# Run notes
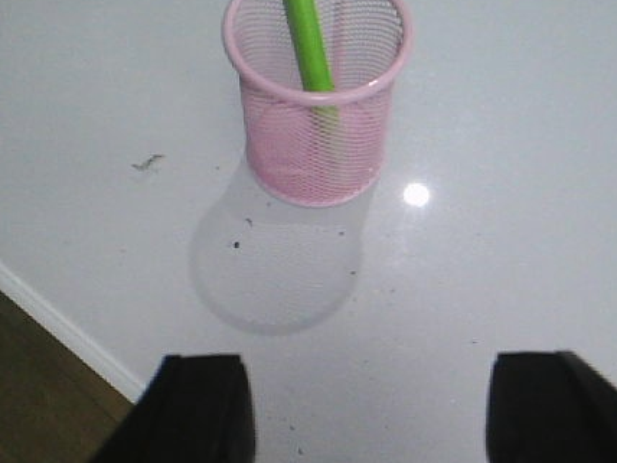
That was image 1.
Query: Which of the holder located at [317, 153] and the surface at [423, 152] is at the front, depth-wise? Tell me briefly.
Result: The holder located at [317, 153], by the look of it.
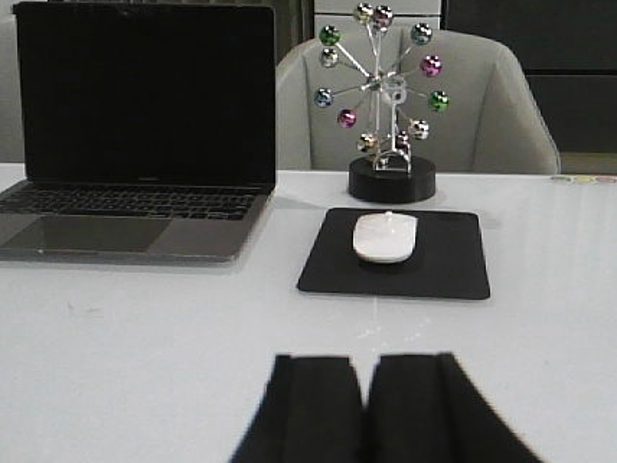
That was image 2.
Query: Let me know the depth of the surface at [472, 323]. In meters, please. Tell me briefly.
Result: The depth is 0.541 m.
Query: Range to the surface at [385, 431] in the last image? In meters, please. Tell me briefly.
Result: Looks like 0.100 m.
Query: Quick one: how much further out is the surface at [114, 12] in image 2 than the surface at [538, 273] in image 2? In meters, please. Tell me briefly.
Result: Roughly 0.195 m farther from the camera.
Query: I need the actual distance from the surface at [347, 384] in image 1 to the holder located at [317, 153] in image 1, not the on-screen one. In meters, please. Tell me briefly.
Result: Around 0.116 m.
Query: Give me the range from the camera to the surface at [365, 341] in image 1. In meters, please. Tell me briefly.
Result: About 0.363 m from the camera.
